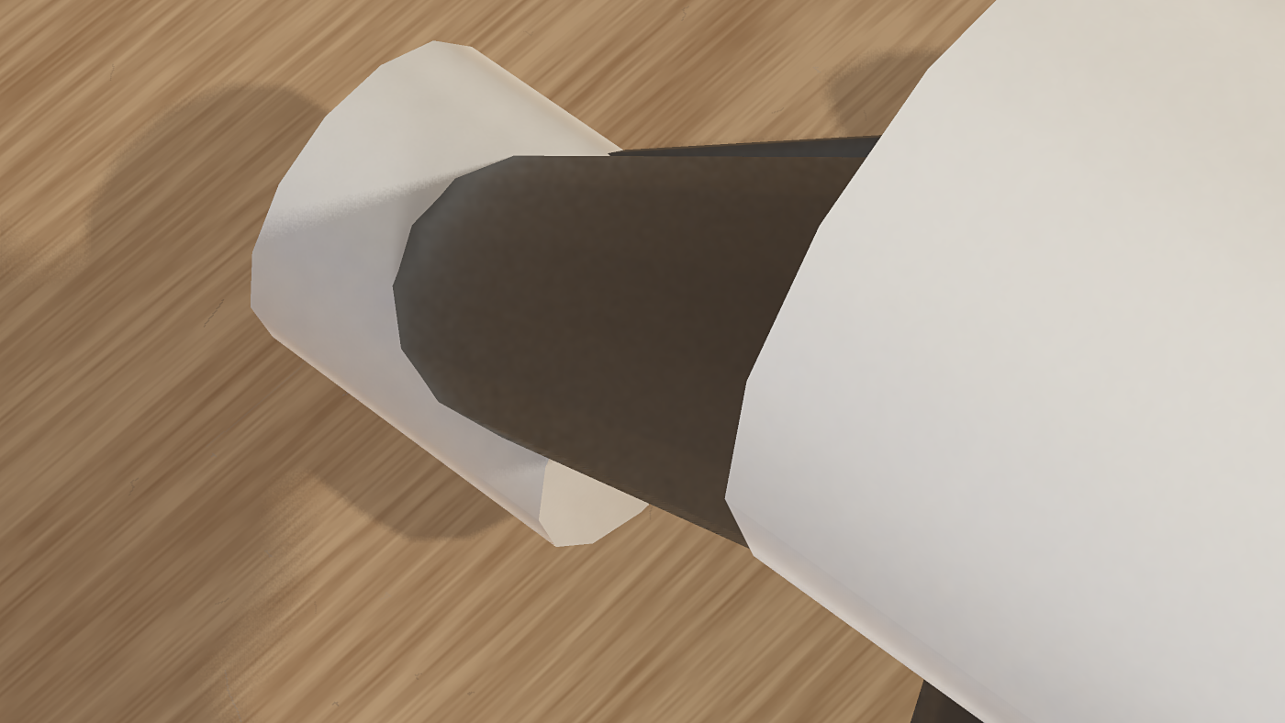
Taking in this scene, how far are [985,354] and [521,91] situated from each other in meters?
0.379

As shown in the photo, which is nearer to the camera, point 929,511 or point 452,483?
point 929,511

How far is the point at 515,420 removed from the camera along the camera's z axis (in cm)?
53.0

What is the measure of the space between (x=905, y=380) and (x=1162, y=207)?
2.2cm

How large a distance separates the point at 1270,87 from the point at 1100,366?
0.081 feet

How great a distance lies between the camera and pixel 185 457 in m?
0.717

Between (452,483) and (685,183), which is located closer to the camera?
(685,183)

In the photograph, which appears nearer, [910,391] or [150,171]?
[910,391]

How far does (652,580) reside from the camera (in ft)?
2.293

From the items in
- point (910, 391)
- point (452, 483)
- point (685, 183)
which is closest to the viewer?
point (910, 391)

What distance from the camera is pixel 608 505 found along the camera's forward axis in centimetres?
63.5

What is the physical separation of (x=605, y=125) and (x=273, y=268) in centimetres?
14.4

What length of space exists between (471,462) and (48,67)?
0.637 feet

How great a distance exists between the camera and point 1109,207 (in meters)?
0.262

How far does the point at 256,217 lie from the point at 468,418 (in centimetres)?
14.9

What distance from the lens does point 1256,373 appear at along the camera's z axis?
25.6cm

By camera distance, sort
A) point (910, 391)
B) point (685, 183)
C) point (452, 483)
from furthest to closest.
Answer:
point (452, 483), point (685, 183), point (910, 391)

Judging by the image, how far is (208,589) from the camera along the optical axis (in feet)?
2.301

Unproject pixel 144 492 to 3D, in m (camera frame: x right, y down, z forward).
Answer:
(-0.096, 0.025, 0.713)

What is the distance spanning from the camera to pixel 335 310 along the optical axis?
24.47 inches

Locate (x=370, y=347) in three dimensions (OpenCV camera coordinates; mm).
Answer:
(-46, -2, 620)

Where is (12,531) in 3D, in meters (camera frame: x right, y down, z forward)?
(-0.121, 0.033, 0.710)

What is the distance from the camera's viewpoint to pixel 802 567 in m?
0.287
